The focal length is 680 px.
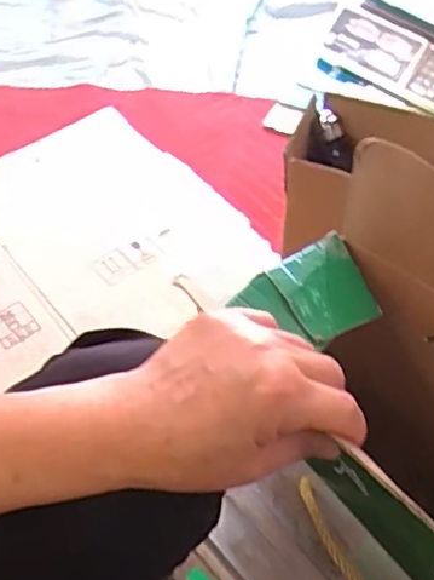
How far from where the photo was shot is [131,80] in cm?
140.6

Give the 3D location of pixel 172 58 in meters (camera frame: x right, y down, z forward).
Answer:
(-0.089, -0.466, 1.433)

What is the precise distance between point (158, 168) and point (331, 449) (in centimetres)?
81.3

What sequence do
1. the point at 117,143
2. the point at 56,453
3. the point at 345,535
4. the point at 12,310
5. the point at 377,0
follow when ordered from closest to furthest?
the point at 56,453 < the point at 345,535 < the point at 12,310 < the point at 117,143 < the point at 377,0

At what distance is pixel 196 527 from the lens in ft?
1.300

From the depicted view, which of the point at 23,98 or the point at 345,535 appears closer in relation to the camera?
the point at 345,535

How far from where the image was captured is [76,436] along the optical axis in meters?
0.288

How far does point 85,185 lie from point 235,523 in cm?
64.4

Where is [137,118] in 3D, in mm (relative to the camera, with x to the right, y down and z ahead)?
(-135, -290, 1195)

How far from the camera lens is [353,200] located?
0.466 meters

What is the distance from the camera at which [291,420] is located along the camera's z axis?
289mm

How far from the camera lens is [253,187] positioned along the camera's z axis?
1.099m

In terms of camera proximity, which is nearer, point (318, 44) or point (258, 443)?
point (258, 443)

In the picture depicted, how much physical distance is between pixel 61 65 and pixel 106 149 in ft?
1.159

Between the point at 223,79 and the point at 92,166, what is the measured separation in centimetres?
45.0

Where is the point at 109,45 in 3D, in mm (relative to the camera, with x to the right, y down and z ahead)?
(-210, -475, 1391)

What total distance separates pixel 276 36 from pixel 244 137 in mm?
356

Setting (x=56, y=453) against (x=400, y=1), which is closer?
(x=56, y=453)

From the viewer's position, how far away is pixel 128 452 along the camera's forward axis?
291mm

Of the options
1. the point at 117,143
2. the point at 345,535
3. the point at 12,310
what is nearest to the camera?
the point at 345,535

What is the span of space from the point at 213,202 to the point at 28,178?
1.065ft

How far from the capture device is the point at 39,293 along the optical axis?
3.208 ft

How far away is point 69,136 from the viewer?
118.7 centimetres
